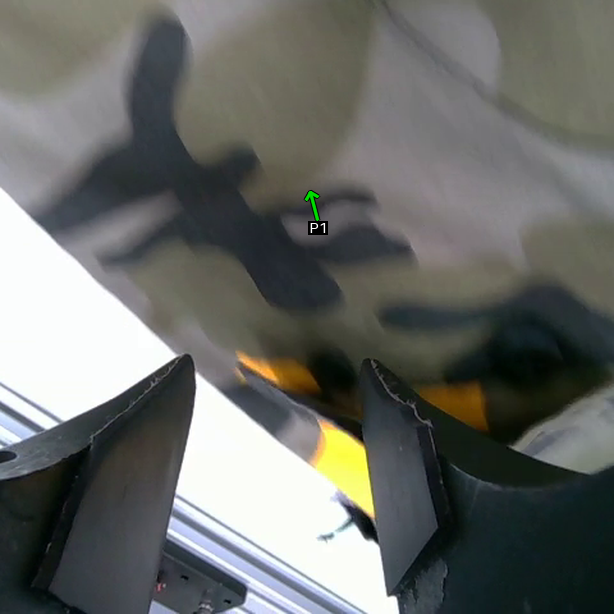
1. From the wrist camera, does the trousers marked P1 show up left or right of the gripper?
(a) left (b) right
(b)
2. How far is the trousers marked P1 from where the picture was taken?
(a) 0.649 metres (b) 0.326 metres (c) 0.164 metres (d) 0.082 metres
(c)
